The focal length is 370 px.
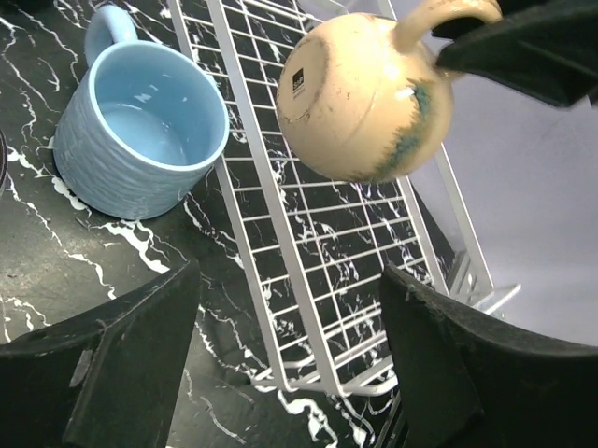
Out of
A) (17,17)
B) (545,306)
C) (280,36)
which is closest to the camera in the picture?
(17,17)

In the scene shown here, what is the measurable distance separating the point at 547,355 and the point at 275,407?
294mm

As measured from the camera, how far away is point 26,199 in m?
0.240

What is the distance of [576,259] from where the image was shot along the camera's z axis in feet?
1.776

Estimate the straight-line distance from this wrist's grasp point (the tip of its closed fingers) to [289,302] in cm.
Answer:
21.3

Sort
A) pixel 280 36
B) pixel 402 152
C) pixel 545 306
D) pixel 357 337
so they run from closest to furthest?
pixel 402 152 < pixel 357 337 < pixel 280 36 < pixel 545 306

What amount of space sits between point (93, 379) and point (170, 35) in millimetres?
364

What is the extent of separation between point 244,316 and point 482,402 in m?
0.266

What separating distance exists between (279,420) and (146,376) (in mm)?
250

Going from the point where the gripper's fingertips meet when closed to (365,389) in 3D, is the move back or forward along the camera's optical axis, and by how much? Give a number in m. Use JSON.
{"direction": "forward", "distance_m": 0.064}

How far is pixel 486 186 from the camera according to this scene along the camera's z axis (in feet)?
1.814

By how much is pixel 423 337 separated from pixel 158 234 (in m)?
0.240

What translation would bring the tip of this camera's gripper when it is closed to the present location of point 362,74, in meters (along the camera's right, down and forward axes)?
(0.037, -0.097, 0.037)

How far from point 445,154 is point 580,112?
0.192 metres

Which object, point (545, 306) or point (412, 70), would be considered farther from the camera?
point (545, 306)

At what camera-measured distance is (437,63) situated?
195 millimetres

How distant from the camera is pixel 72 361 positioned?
66mm

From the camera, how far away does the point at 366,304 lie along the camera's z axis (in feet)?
1.396

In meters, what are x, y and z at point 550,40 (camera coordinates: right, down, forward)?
(0.126, -0.091, 0.177)

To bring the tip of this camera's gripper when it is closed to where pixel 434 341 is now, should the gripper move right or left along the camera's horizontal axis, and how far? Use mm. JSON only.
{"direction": "right", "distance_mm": 38}

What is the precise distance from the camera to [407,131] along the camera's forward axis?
0.198m

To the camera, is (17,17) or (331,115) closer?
(331,115)

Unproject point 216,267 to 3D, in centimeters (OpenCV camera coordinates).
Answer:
(-6.5, 3.5, 31.6)

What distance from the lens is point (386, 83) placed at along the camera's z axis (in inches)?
7.30

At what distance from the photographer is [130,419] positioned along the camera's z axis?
0.294 ft

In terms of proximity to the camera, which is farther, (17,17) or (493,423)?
(17,17)

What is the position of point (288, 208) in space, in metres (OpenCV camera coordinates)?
(-0.004, -0.019, 0.389)
